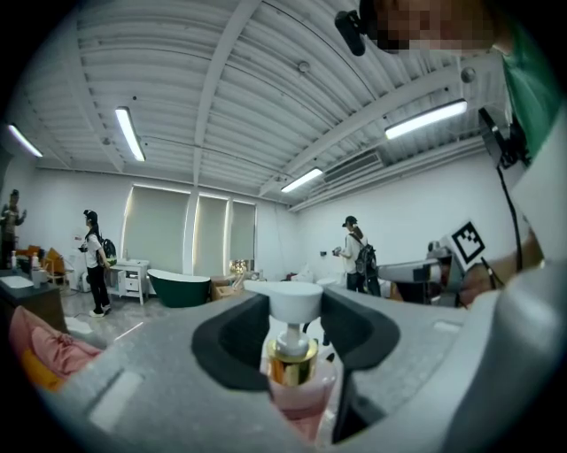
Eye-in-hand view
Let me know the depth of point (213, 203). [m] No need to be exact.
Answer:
3.58 meters.
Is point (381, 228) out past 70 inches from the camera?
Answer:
Yep.
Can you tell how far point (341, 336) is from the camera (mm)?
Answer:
72 millimeters.
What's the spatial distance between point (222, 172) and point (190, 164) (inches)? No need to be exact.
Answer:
33 inches.
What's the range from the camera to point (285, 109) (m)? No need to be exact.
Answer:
1.75 meters.
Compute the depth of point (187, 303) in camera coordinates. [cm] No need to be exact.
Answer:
199 centimeters.
